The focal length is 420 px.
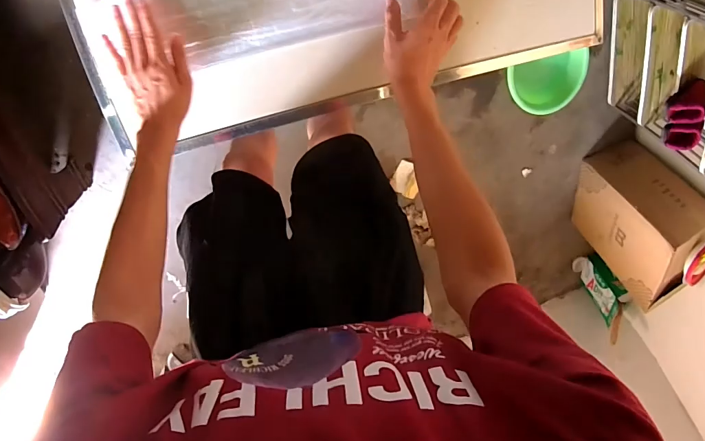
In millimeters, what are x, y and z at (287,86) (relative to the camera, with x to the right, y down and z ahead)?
(-87, -179, 541)

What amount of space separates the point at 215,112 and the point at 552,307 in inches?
71.03

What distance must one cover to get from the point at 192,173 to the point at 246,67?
2.435 ft

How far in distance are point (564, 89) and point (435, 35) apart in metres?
0.973

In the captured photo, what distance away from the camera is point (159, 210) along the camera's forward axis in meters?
0.443

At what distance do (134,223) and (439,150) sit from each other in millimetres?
345

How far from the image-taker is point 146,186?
1.412 ft

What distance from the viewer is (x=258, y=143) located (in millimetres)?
842

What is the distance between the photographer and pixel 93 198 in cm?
116.1

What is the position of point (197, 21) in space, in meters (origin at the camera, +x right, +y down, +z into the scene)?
(-0.195, -0.248, 0.463)

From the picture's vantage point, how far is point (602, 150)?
4.972ft

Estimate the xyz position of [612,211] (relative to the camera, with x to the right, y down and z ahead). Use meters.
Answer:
(0.989, 0.014, 1.388)

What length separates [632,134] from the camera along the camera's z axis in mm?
1422

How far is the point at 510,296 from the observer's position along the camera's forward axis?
13.91 inches

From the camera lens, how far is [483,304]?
370 mm

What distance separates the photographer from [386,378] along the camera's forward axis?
11.49 inches
